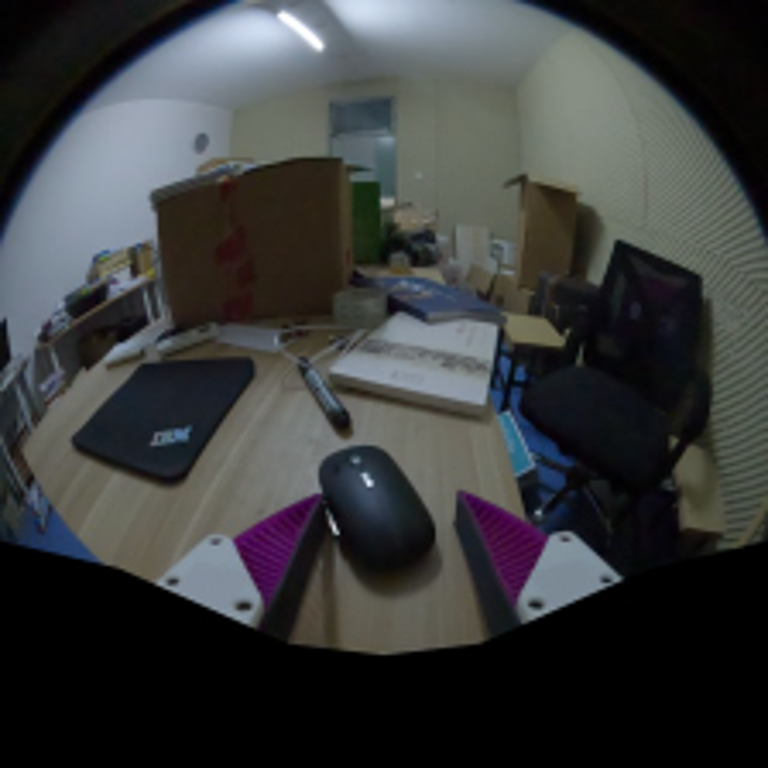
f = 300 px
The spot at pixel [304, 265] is 0.10 m above the table.
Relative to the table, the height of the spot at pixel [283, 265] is 0.10 m.
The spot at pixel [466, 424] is 0.00 m above the table.
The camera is 0.18 m above the table.
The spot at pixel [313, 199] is 0.22 m above the table.
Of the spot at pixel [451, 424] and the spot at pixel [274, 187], the spot at pixel [274, 187] is higher.
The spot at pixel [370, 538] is 0.03 m above the table.
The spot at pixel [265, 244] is 0.15 m above the table.
